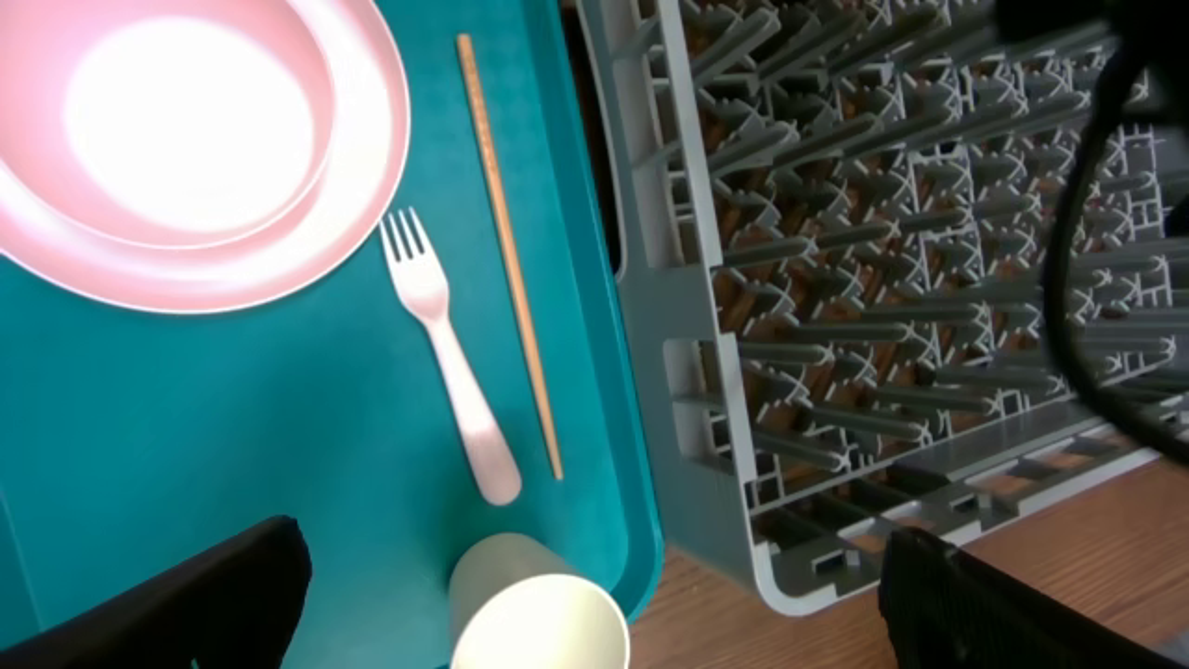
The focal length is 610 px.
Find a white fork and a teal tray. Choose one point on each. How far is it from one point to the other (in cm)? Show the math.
White fork: pixel (415, 268), depth ≈ 29.9 cm
Teal tray: pixel (192, 426), depth ≈ 27.3 cm
Gap in the image plane ≈ 12.1 cm
Depth gap = 29.9 - 27.3 = 2.6 cm
Straight-line distance = √(gap in the image plane² + depth gap²) = √(12.1² + 2.6²) = 12.4 cm
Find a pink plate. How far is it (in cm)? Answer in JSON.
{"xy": [246, 270], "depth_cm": 27.4}
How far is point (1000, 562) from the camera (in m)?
0.461
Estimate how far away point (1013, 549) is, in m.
0.466
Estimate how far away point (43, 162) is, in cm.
25.0
